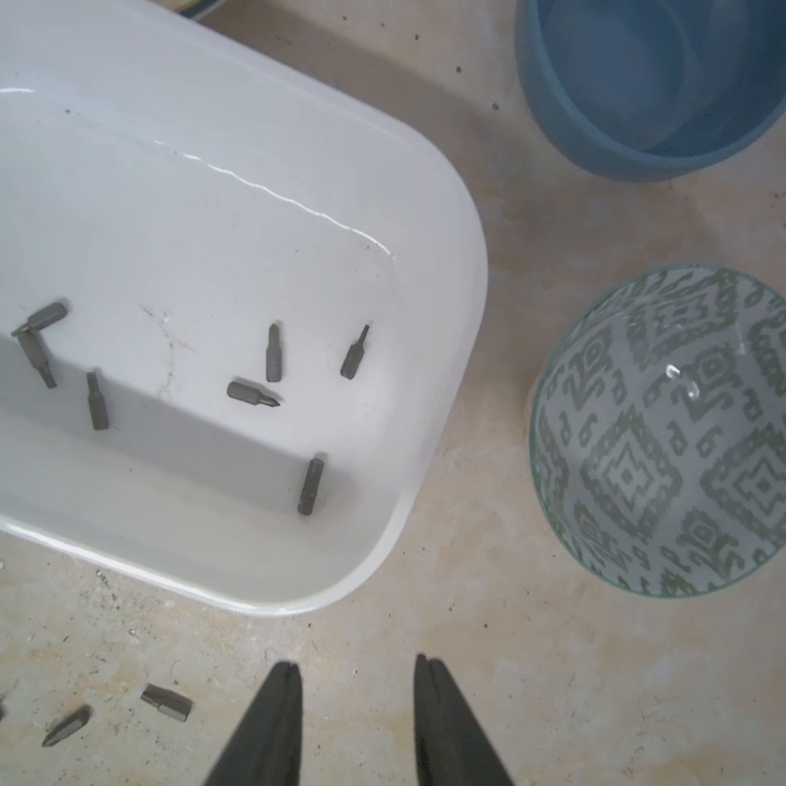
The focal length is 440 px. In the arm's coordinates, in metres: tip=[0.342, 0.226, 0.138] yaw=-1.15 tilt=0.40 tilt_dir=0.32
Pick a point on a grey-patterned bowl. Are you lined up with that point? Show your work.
Grey-patterned bowl: at (680, 421)
Where the gripper would land: (368, 555)
Error right in the picture: about 0.150 m
Error up in the picture: about 0.041 m
Picture right, in the arm's axes = (cos(yaw), sin(yaw)) = (cos(-1.15), sin(-1.15)) = (0.408, -0.913)
Picture up, in the arm's axes = (-sin(yaw), cos(yaw)) = (0.913, 0.408)
Move = error right * picture right + error up * picture up = 0.150 * (0.408, -0.913) + 0.041 * (0.913, 0.408) = (0.099, -0.120) m
Goal = tip + move = (0.342, 0.226) + (0.099, -0.120) = (0.441, 0.106) m
Length of the move = sqrt(0.099^2 + (-0.120)^2) = 0.156 m
Lined up (within 0.02 m)? 0.156 >= 0.02, so no
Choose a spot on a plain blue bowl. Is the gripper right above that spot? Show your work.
Plain blue bowl: at (658, 86)
Where the gripper would land: (368, 555)
Error right in the picture: about 0.137 m
Error up in the picture: about 0.187 m
Picture right, in the arm's axes = (cos(yaw), sin(yaw)) = (cos(-1.15), sin(-1.15)) = (0.408, -0.913)
Picture up, in the arm's axes = (-sin(yaw), cos(yaw)) = (0.913, 0.408)
Move = error right * picture right + error up * picture up = 0.137 * (0.408, -0.913) + 0.187 * (0.913, 0.408) = (0.227, -0.049) m
Goal = tip + move = (0.342, 0.226) + (0.227, -0.049) = (0.569, 0.177) m
Length of the move = sqrt(0.227^2 + (-0.049)^2) = 0.232 m
Lined up (within 0.02 m)? 0.232 >= 0.02, so no
